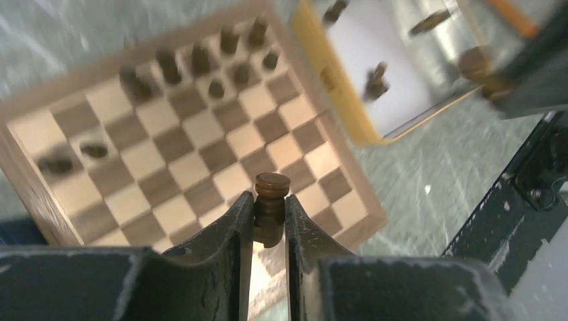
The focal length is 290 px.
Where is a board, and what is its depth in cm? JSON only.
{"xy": [190, 142], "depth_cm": 27.8}
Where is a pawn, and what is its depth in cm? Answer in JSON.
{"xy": [270, 59], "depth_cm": 28.6}
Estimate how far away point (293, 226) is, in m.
0.095
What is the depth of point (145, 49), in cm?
27.3
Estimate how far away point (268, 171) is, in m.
0.295
